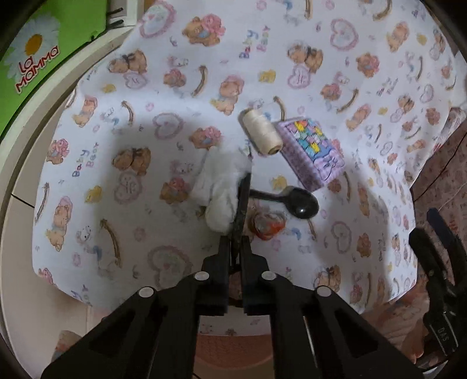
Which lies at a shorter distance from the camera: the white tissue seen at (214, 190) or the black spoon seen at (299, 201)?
white tissue

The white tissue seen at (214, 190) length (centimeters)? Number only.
6.0

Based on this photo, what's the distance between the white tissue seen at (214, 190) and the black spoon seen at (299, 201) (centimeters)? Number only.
7.9

